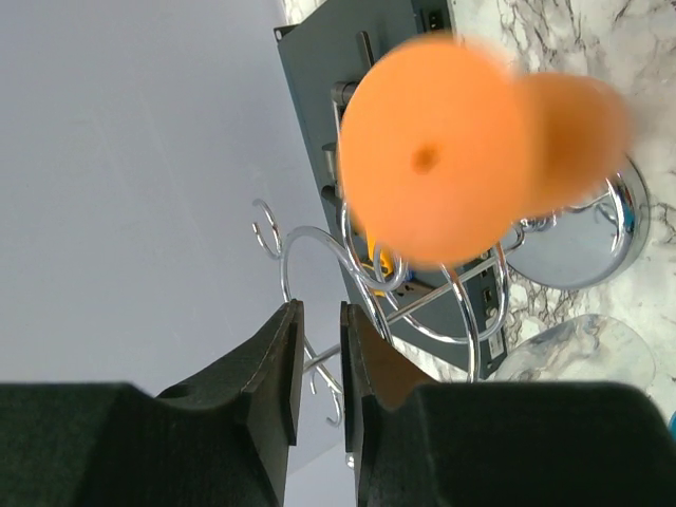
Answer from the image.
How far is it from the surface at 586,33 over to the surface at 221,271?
54.0 cm.
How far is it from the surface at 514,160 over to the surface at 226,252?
57.0 cm.
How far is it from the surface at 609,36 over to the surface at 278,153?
47.8 cm.
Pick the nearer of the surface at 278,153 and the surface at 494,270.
The surface at 494,270.
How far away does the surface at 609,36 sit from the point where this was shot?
27.7 cm.
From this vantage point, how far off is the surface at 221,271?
64.8 cm.
